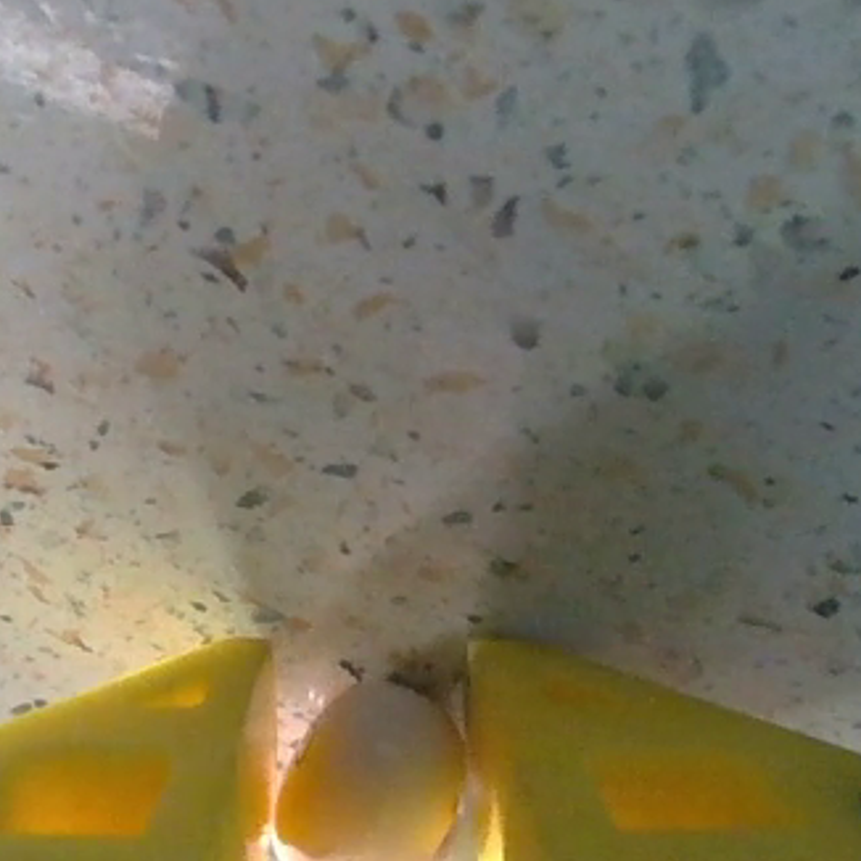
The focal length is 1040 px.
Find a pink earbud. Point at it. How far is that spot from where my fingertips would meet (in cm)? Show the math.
Where the fingertips would meet: pixel (370, 690), depth: about 9.3 cm
Pink earbud: pixel (365, 785), depth: about 8.6 cm
Ahead = object depth - fingertip depth = 8.6 - 9.3 = -0.7 cm
Right of the fingertips: about -0.1 cm
Down from the fingertips: about 0.5 cm
Straight-line distance = sqrt(ahead^2 + right^2 + down^2) = sqrt((-0.7)^2 + (-0.1)^2 + 0.5^2) = 0.9 cm
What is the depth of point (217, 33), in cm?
6.1
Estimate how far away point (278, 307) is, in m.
0.072
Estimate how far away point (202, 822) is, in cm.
6.1
